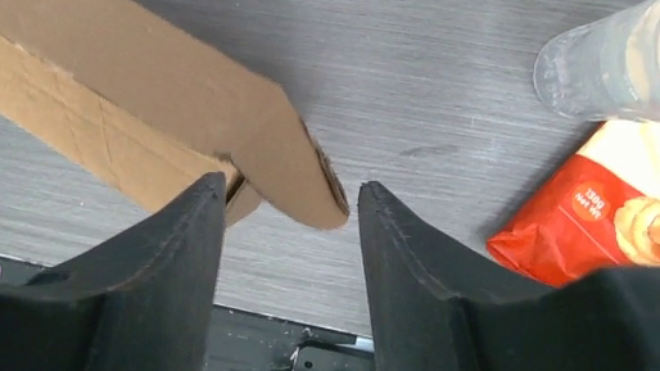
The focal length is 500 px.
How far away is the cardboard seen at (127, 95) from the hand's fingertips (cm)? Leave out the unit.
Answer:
7.6
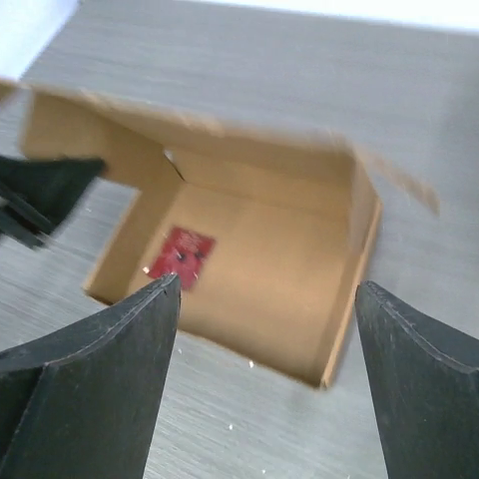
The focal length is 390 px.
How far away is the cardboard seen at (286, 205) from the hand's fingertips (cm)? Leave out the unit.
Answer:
30.9
